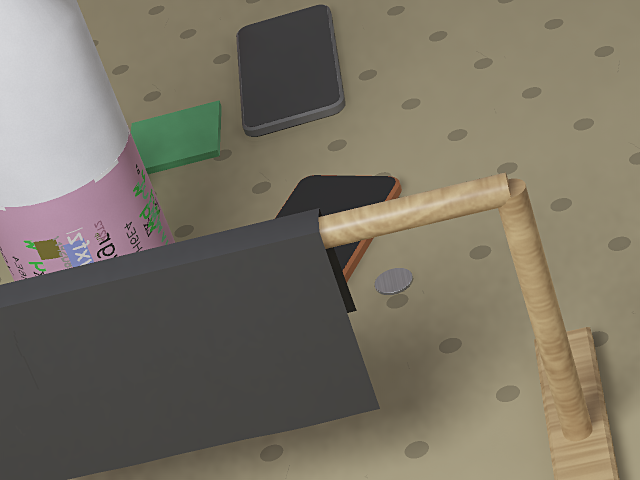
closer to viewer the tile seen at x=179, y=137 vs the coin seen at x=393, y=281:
the coin
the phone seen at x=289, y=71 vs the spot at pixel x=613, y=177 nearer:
the spot at pixel x=613, y=177
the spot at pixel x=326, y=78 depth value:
1.319 metres
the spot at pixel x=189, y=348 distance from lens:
0.923 metres
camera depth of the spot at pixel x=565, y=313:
1.063 metres
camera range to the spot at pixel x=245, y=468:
1.035 metres
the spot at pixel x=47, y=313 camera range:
0.913 metres
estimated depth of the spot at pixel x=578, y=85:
1.240 metres
